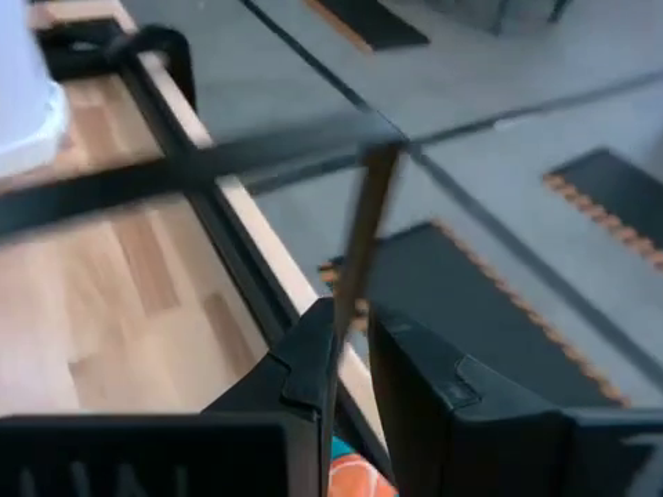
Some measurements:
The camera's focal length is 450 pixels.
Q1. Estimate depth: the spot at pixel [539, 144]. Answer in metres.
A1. 1.975 metres

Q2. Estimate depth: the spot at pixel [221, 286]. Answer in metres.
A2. 0.272 metres

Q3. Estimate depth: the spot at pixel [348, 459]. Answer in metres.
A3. 0.176 metres

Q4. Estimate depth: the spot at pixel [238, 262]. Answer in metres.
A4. 0.271 metres

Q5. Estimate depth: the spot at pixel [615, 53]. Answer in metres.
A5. 2.723 metres

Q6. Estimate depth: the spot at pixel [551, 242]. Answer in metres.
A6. 1.570 metres

